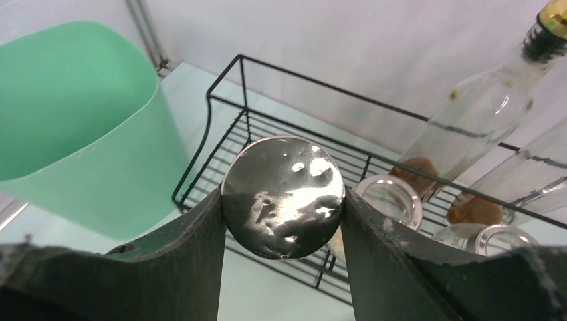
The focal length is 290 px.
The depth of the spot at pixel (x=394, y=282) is 7.2 cm.
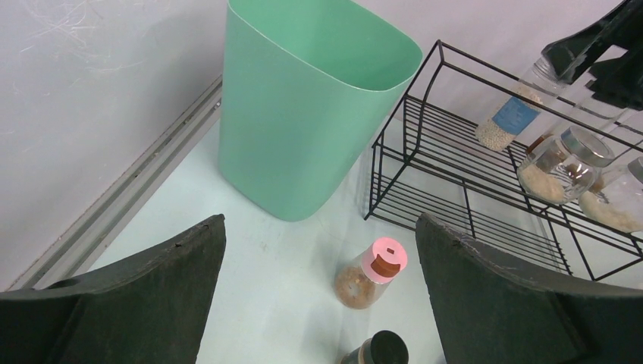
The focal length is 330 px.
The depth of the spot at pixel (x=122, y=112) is 44.5 cm.
